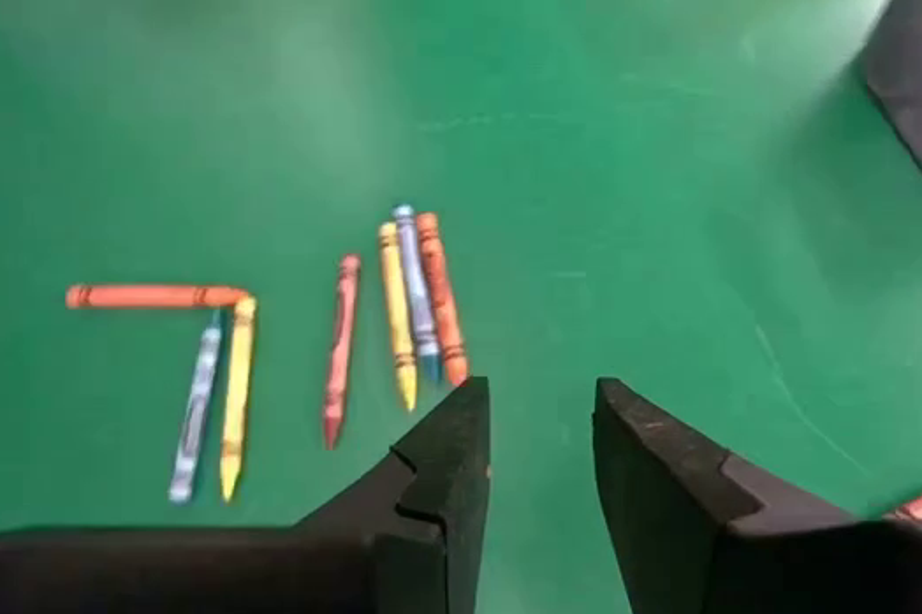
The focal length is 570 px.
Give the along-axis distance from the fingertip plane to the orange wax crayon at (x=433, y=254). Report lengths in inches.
Roughly 6.7 in

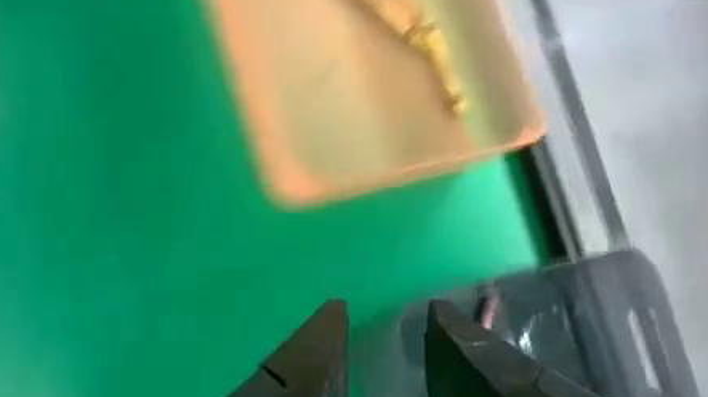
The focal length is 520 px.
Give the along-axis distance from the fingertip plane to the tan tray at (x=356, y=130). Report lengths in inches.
Roughly 10.8 in

